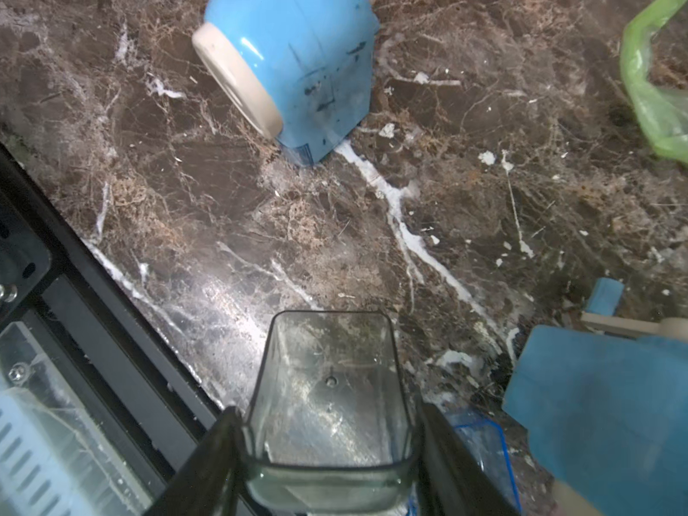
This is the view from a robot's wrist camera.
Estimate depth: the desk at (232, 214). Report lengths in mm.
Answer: 186
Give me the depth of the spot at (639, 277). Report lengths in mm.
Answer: 172
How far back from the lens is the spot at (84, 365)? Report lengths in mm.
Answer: 182
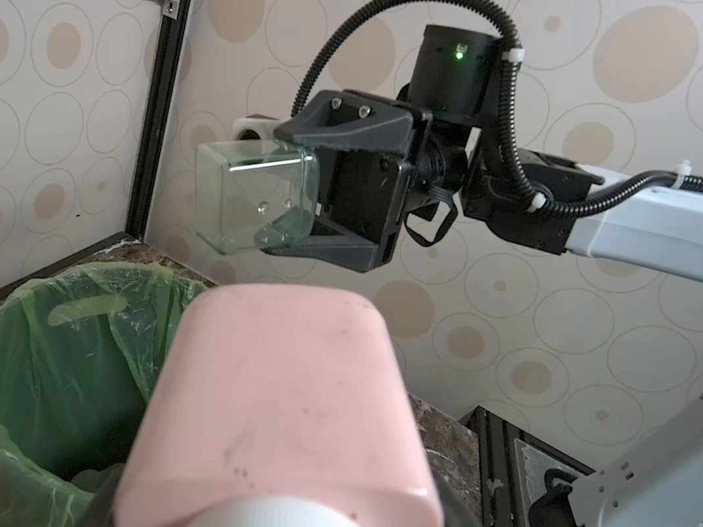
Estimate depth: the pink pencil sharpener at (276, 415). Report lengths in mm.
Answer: 77
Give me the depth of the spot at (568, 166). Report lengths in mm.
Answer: 356
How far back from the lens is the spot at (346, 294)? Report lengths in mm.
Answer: 110
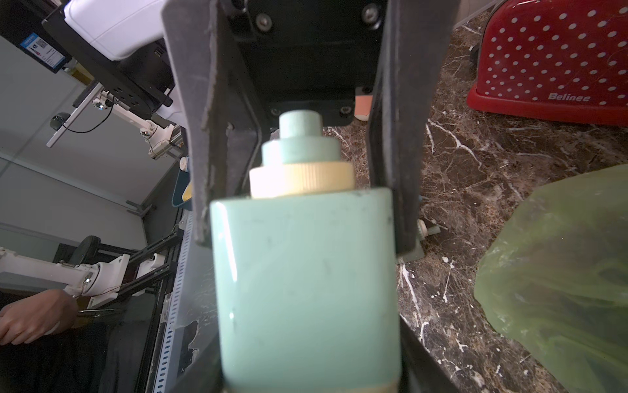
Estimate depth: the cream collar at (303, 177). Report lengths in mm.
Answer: 60
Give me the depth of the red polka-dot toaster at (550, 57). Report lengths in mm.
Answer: 306
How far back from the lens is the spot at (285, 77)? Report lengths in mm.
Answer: 109
